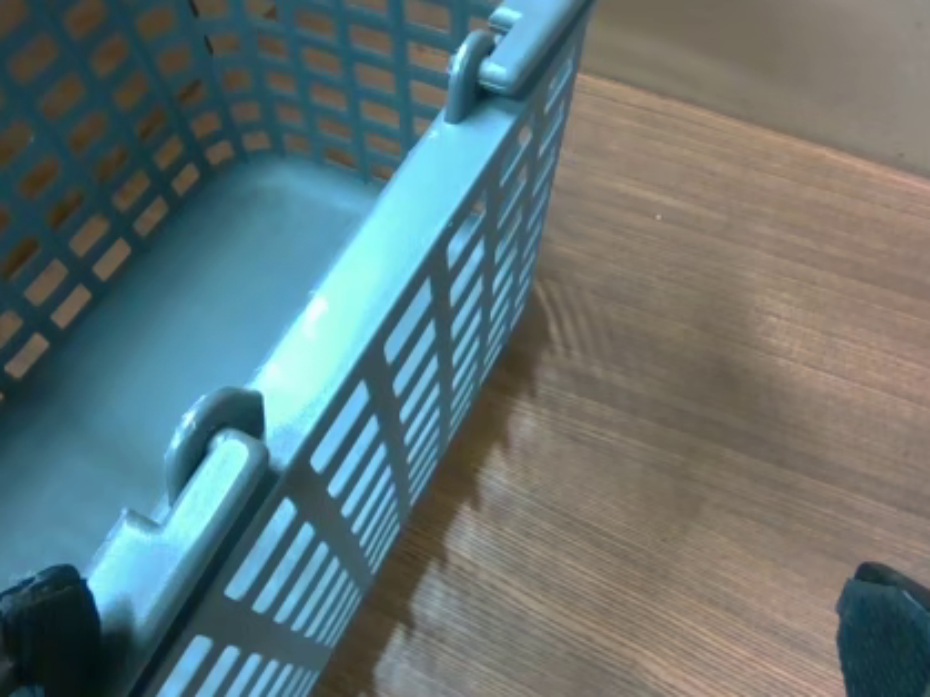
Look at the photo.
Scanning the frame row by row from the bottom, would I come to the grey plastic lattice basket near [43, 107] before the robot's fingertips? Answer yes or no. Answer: No.
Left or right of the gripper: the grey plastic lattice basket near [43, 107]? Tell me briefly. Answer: left
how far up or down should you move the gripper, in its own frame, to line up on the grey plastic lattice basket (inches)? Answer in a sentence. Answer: Move 1.0in up.
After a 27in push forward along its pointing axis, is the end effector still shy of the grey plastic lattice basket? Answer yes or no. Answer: No
